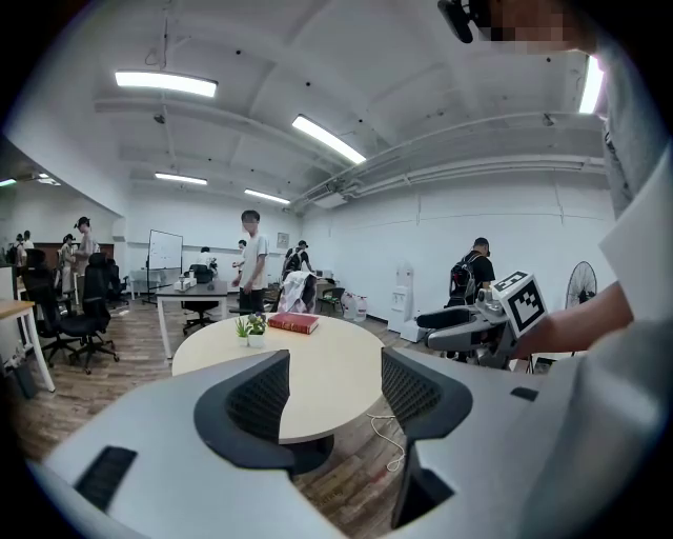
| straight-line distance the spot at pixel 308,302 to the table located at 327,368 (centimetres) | 94 |
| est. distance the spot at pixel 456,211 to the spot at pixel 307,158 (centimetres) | 305 |
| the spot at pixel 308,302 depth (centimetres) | 147 |
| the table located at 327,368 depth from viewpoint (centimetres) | 56 |
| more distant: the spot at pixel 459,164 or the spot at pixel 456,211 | spot at pixel 456,211 |
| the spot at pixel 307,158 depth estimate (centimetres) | 289 |
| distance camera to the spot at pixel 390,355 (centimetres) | 8 |
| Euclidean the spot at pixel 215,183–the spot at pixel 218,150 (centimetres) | 141 |
